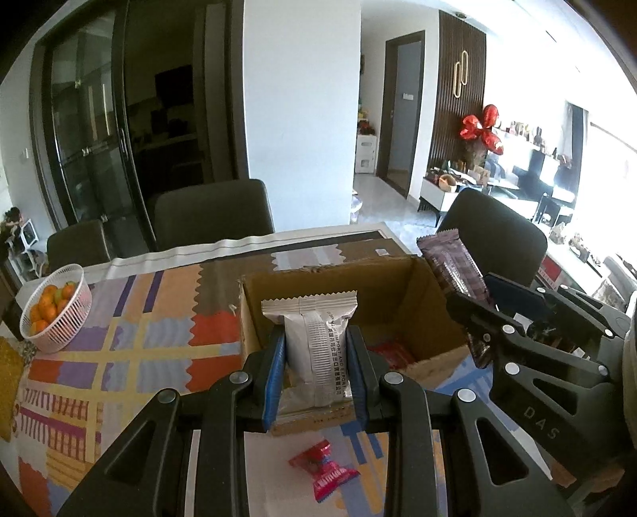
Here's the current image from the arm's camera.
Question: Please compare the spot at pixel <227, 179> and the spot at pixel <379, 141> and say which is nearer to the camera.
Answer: The spot at pixel <227, 179>

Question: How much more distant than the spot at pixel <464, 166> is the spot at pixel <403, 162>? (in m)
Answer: Approximately 1.03 metres

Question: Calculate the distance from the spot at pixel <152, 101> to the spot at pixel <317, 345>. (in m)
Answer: Approximately 3.75 metres

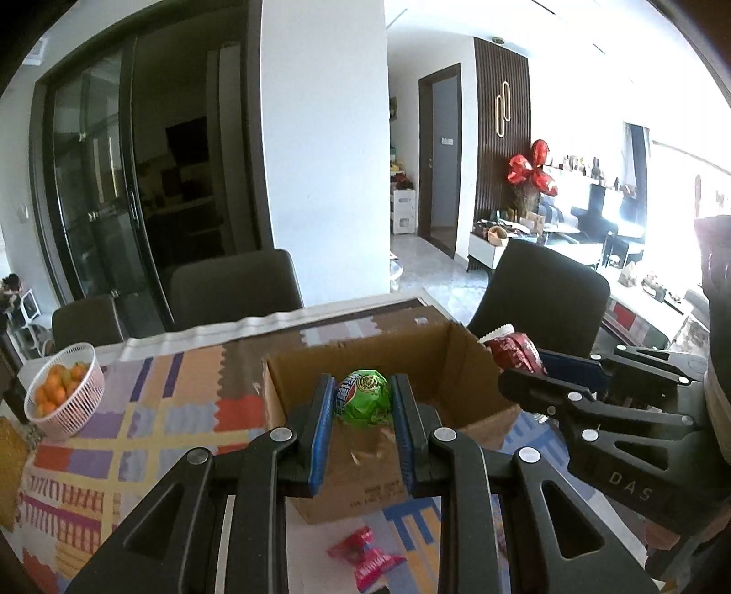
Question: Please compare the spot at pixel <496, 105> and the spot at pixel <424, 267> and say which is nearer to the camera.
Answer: The spot at pixel <496, 105>

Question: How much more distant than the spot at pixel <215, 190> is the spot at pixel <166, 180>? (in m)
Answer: Approximately 1.19 metres

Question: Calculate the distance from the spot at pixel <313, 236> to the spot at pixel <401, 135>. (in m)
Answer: Approximately 2.98 metres

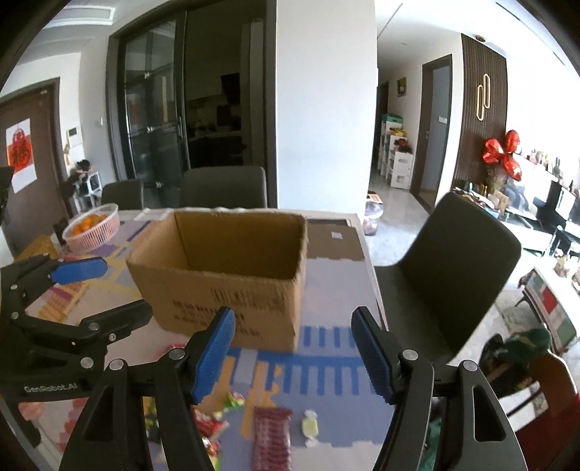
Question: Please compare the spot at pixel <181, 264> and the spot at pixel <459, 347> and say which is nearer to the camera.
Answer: The spot at pixel <181, 264>

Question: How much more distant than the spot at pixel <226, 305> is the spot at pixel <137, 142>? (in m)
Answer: Approximately 1.21 metres

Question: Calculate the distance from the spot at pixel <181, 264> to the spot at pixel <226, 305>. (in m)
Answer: Approximately 0.20 metres

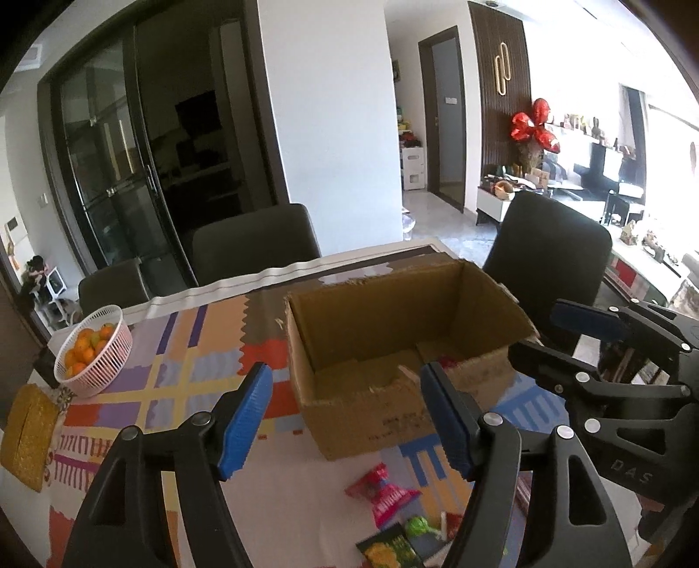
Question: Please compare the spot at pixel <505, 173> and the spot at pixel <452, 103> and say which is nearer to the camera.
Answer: The spot at pixel <505, 173>

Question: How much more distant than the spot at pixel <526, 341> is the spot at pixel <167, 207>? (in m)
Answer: Approximately 1.13 metres

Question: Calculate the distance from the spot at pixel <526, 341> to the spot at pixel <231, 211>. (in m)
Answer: Approximately 2.49 metres

